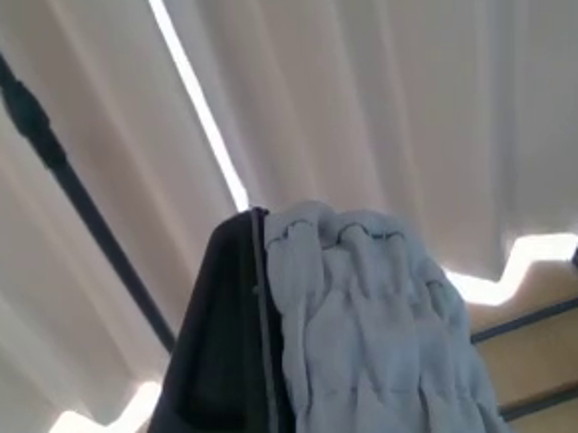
How far does the point at [42, 94] lie from the point of view of this shot?
about 0.82 m

How far is the point at [330, 173] from where the picture was taken?
about 1.07 m

Which one is more distant from the lens: the point at [100, 24] or the point at [559, 336]?
the point at [559, 336]

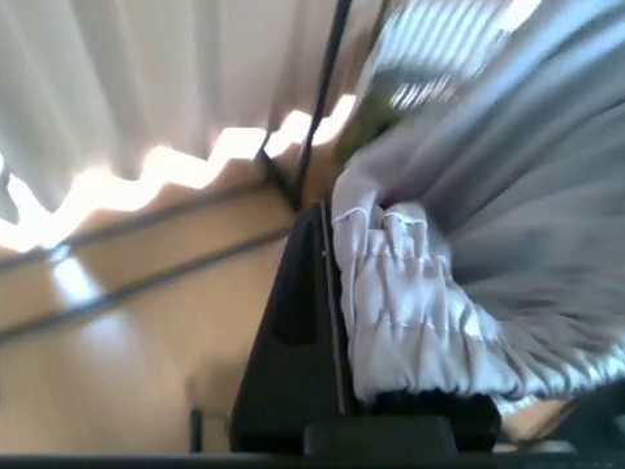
How far does the point at [16, 318] lie from the point of view of this shot?
about 0.88 m

How far is the point at [358, 134] from where the picture was taken?
about 0.69 m

Which one is more distant from the lens: the point at [238, 253] or the point at [89, 130]?
the point at [238, 253]

